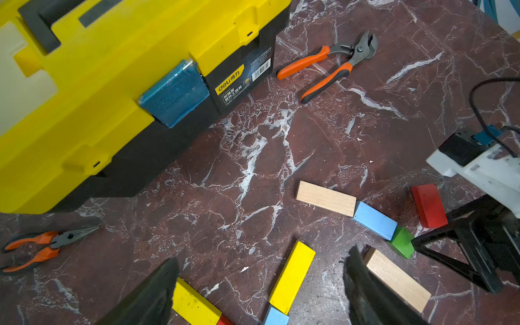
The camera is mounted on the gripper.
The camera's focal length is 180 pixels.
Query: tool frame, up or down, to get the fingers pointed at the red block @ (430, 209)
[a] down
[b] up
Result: a
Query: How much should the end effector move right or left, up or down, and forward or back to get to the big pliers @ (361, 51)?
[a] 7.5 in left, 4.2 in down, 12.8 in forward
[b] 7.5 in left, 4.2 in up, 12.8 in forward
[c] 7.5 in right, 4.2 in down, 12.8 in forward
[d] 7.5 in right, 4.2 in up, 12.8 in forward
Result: d
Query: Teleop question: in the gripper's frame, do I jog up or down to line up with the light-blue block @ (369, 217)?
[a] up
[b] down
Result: b
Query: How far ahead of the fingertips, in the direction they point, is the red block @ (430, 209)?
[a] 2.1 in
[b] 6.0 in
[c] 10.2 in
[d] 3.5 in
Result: b
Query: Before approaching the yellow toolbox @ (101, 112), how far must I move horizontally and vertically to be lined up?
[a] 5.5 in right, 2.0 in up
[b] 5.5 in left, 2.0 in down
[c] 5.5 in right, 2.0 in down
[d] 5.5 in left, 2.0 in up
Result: d
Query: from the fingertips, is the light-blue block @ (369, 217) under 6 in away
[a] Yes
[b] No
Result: b
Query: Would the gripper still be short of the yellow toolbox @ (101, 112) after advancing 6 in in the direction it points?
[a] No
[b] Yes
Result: a
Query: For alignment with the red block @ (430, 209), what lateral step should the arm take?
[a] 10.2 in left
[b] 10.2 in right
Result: b
